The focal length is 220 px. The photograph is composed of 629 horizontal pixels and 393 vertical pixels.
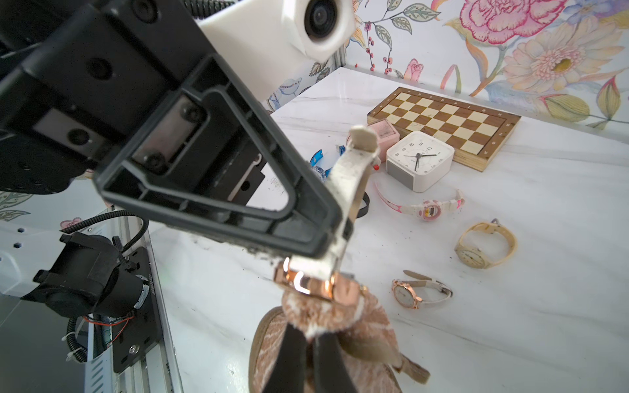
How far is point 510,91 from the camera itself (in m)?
0.46

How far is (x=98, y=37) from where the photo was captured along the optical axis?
0.213 ft

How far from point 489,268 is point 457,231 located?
0.06 metres

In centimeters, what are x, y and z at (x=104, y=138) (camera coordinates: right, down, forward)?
(-7.1, -1.6, 7.7)

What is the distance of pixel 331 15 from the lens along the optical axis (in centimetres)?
10.6

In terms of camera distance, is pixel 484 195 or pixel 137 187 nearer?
pixel 137 187

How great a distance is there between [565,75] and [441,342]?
0.48 m

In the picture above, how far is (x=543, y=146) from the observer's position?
0.37m

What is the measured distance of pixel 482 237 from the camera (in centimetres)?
30.9

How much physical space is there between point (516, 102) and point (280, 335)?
0.62m

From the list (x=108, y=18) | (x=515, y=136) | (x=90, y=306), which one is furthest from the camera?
(x=515, y=136)

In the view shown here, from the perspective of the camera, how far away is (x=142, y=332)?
0.34m

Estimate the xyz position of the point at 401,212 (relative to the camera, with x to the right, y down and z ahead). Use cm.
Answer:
(15.6, 3.6, 36.2)

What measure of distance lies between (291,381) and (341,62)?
87.6 cm

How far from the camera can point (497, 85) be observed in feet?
1.55

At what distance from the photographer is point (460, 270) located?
0.958 ft

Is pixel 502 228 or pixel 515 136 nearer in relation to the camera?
pixel 502 228

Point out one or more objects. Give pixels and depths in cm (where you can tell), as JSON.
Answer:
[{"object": "rose-gold case", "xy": [312, 284]}, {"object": "white strap", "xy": [351, 170]}, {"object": "brown striped cloth", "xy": [327, 315], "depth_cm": 7.3}, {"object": "white alarm clock", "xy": [420, 158], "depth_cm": 38.1}, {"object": "pink clock", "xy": [386, 132], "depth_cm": 41.3}]
